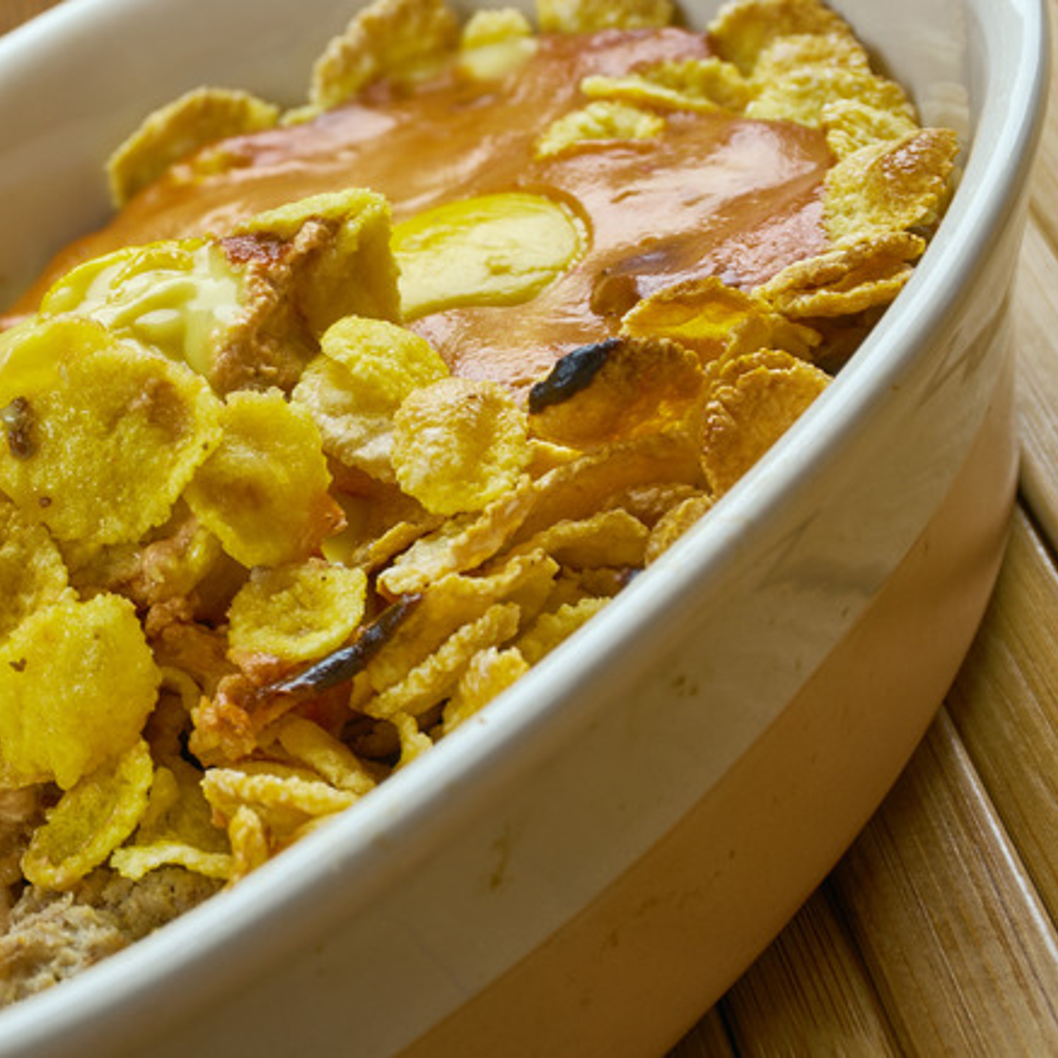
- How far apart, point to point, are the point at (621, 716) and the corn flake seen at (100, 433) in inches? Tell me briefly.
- Roughly 2.7 inches.
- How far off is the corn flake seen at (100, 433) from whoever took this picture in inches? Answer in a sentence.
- The camera is 12.0 inches from the corn flake seen at (100, 433).
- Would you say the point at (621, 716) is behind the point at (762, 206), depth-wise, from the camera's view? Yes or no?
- No.
